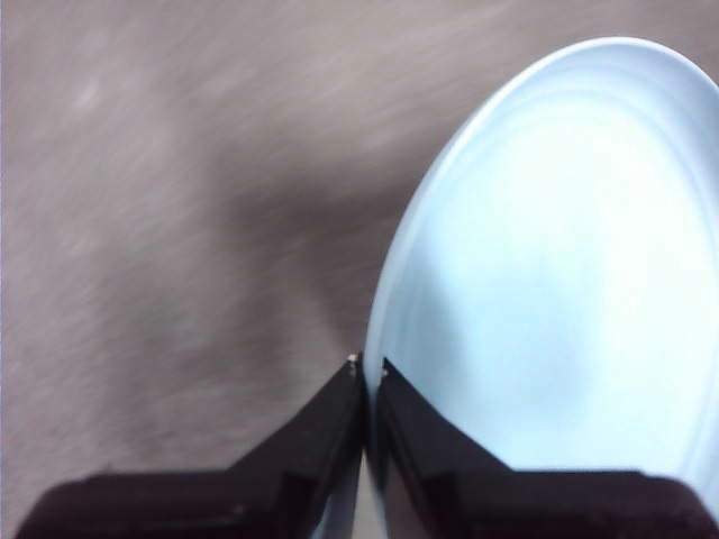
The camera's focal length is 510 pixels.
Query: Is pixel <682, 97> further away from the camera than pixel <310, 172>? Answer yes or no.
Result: No.
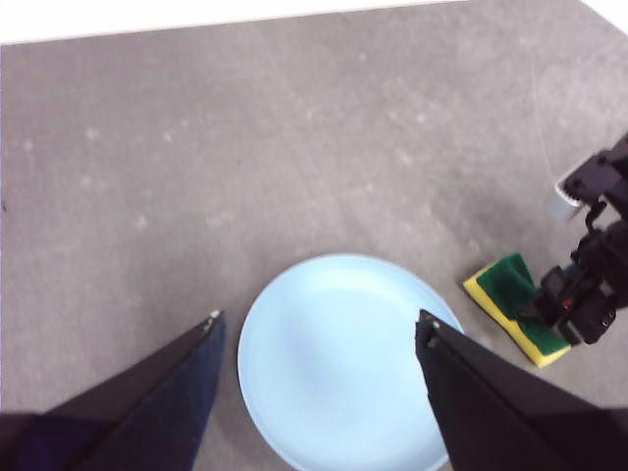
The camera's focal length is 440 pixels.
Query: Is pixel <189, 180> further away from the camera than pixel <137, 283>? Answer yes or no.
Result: Yes.
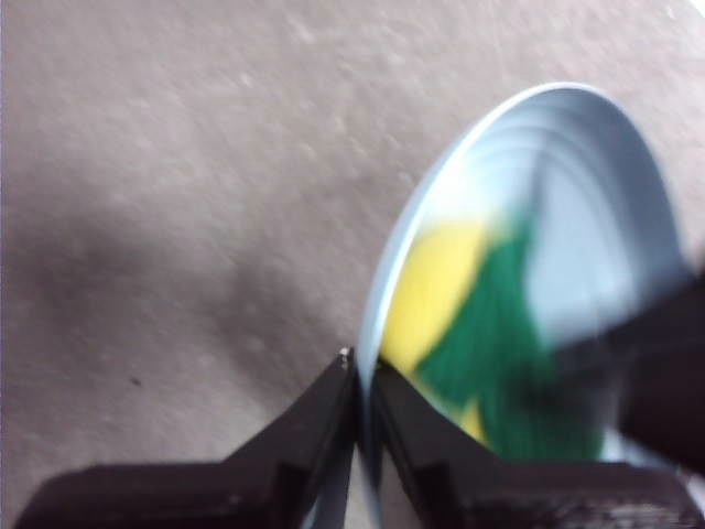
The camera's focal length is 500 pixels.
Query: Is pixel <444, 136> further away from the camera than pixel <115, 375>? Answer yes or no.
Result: Yes.
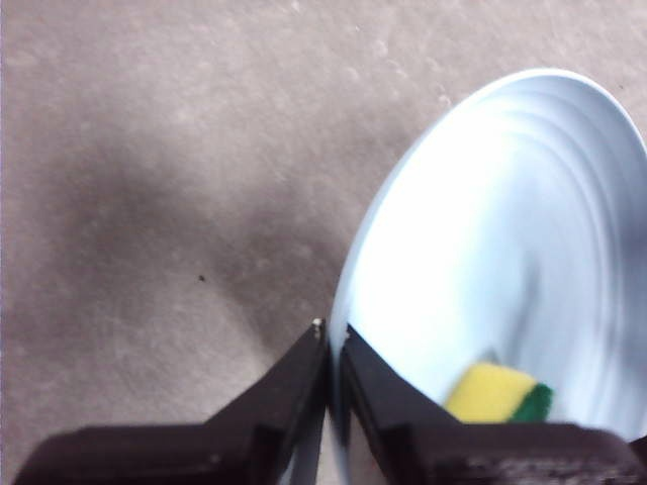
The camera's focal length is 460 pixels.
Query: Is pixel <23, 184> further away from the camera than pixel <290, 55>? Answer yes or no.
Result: No.
